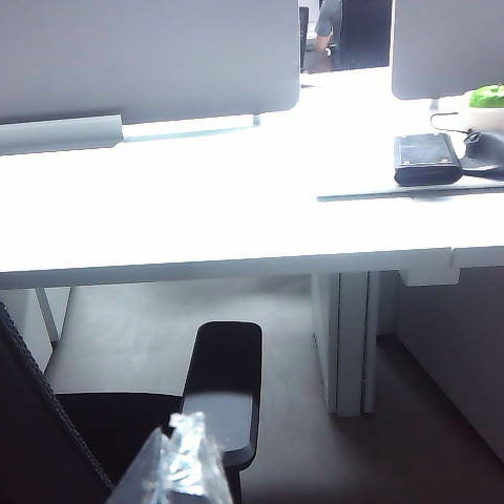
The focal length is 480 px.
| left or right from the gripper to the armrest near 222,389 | Right |
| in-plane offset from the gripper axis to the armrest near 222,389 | Right by 1 cm, down by 32 cm |
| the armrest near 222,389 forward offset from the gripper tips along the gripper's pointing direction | 30 cm |
